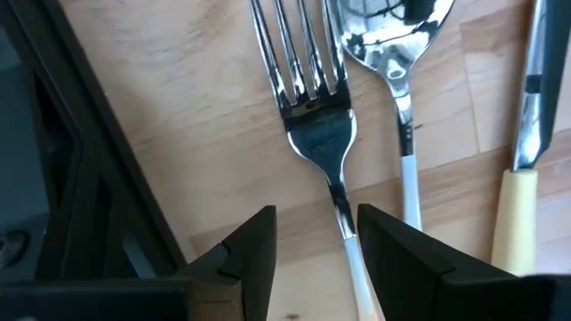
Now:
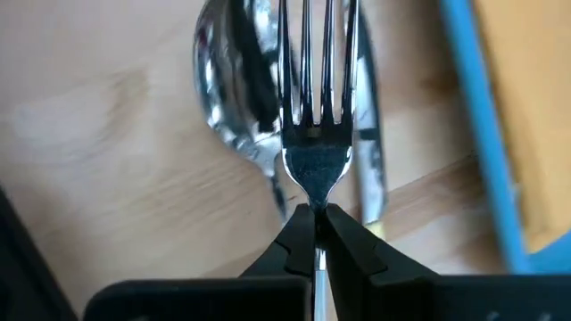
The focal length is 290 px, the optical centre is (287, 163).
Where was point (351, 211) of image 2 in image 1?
[493, 153]
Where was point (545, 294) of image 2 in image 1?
on the gripper
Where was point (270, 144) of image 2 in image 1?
[411, 43]
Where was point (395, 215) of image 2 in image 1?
[555, 165]
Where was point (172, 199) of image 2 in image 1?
[272, 114]
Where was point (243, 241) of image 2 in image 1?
[348, 174]
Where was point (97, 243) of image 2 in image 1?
[189, 157]
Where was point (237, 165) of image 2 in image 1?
[355, 78]
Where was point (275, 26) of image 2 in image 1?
out of view
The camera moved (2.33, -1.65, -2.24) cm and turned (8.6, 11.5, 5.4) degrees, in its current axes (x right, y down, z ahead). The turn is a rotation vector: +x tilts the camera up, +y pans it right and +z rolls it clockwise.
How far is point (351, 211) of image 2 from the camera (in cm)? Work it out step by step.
In image 1: (493, 153)
Lens distortion: small
Corrected for the turn = (493, 153) rotated by (-8.6, -11.5, -5.4) degrees = (416, 181)
Parallax in x = 416 - 351 = 65 px
Pixels from centre = 416 - 287 = 129 px
Depth = (focal length * move right - pixels from centre * move ahead) / parallax = (290 * 2.33 - 129 * (-2.24)) / 65 = (675.7 - (-288.96)) / 65 = 964.66 / 65 = 14.8 cm
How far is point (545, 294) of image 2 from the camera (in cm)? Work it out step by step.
In image 1: it moves with the camera, so can't triangulate
Depth ~ 3.5 cm
